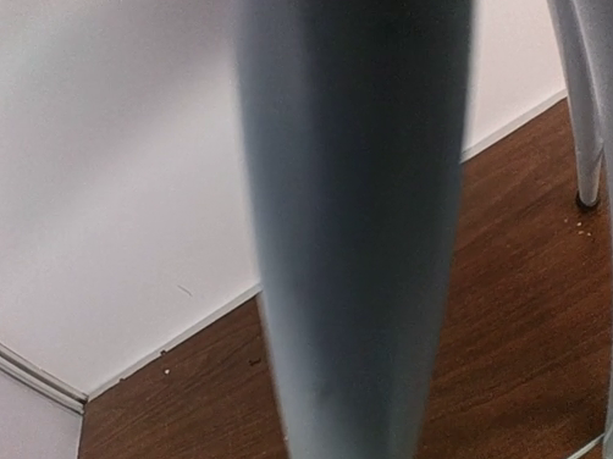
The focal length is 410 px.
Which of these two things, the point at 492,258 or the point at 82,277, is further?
the point at 82,277

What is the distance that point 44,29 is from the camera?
288 mm

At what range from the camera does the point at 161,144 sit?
1.202 feet

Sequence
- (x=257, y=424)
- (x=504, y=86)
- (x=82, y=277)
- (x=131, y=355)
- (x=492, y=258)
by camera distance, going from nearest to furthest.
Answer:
(x=492, y=258)
(x=257, y=424)
(x=504, y=86)
(x=82, y=277)
(x=131, y=355)

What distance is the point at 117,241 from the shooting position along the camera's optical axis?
416 millimetres

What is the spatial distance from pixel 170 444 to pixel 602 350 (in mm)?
394

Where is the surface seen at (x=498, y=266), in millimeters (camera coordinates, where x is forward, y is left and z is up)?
(289, -146, -28)

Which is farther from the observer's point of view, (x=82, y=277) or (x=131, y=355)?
(x=131, y=355)

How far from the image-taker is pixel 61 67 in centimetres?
31.0

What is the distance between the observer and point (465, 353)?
261mm

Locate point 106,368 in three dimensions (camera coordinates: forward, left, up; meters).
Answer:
(0.529, 0.293, -0.197)

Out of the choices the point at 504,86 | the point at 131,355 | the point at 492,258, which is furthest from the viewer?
the point at 131,355

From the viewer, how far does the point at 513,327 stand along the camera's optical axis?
250 millimetres

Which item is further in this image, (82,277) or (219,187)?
(82,277)

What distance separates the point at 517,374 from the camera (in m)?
0.228

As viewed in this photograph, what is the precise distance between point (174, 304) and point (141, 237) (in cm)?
10.1

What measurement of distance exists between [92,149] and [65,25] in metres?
0.121

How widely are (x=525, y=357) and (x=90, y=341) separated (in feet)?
1.682

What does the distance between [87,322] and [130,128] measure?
27.2 cm

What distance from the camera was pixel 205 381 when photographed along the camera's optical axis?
0.400 m

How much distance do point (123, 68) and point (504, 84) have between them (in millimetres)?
365

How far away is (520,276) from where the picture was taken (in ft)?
0.891

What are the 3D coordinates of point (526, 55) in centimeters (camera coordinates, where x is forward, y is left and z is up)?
(35.2, -22.1, 18.1)
